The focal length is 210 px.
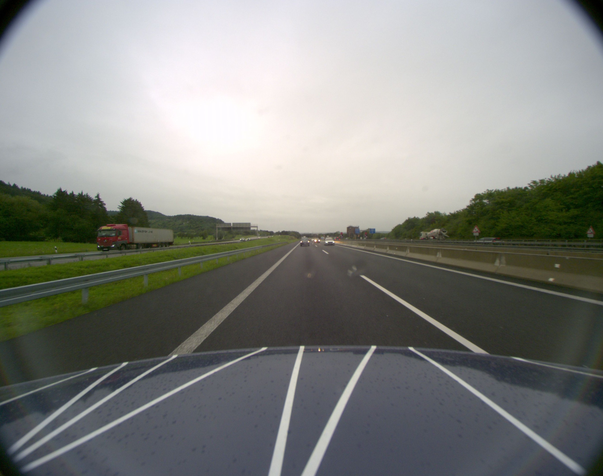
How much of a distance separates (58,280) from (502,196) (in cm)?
7039

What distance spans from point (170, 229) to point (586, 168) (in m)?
81.8

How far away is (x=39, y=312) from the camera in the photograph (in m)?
5.19

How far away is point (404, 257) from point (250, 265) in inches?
420

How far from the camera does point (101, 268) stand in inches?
371

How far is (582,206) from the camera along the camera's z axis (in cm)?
3646

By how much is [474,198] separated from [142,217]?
109768mm

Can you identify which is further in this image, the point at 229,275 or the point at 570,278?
the point at 229,275

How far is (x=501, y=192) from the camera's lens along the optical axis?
53.8 m

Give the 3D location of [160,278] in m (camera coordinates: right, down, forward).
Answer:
(-6.45, 1.71, 9.61)

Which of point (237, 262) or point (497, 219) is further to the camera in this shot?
point (497, 219)

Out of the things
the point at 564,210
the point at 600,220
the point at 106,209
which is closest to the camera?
the point at 600,220

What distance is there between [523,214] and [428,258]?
5243cm

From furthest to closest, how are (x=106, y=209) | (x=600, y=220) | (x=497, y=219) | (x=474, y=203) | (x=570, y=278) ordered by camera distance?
(x=106, y=209) → (x=474, y=203) → (x=497, y=219) → (x=600, y=220) → (x=570, y=278)

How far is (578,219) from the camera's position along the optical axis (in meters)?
34.6

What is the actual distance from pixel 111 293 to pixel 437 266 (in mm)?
13829

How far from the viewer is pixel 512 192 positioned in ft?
156

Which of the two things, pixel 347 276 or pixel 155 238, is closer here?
pixel 347 276

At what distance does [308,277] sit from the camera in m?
8.98

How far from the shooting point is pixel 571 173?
4049 centimetres

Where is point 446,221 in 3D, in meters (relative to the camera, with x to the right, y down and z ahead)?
(53.66, -7.15, 79.10)

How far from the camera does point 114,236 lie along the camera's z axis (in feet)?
95.2

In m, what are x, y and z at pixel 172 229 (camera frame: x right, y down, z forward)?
(-26.95, -2.16, 43.95)
